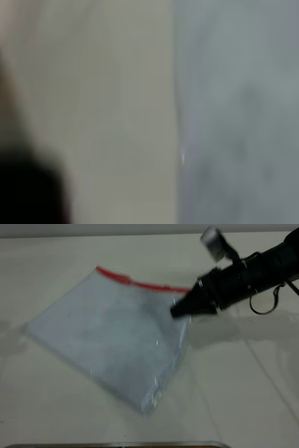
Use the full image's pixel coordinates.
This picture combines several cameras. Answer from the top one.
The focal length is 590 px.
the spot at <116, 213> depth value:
35.4 cm.
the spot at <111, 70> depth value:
38.0 cm.
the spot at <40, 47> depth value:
48.9 cm.
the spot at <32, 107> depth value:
48.8 cm.
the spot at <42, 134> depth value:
46.5 cm.
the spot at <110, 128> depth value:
37.2 cm.
